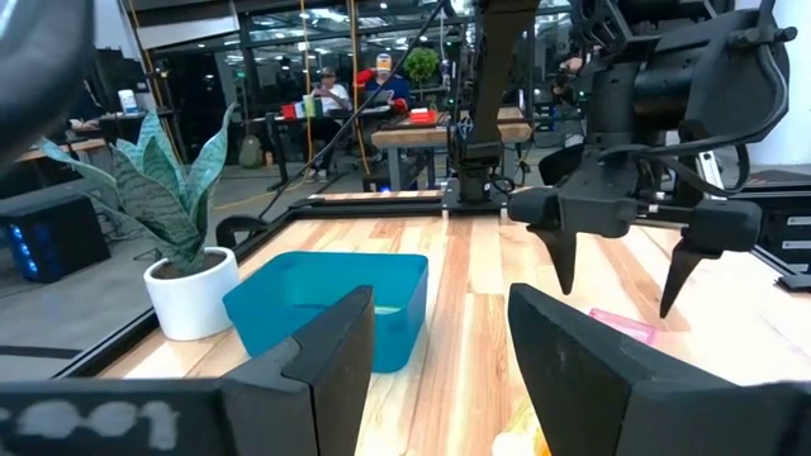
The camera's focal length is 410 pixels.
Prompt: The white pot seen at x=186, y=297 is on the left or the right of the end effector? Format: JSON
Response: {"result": "left"}

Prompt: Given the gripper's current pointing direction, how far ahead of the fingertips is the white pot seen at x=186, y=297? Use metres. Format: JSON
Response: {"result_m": 0.289}

